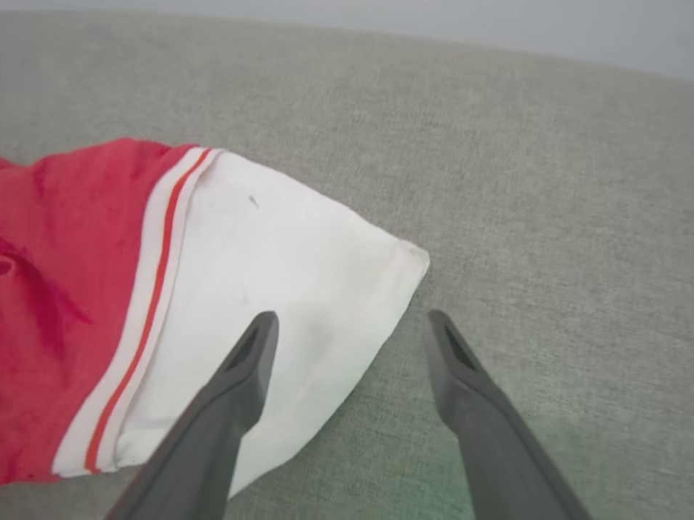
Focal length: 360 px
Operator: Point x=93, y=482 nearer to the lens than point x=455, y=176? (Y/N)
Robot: Y
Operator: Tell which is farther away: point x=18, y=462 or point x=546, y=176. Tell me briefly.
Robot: Farther: point x=546, y=176
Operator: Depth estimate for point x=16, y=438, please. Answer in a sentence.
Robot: Its depth is about 0.116 m.
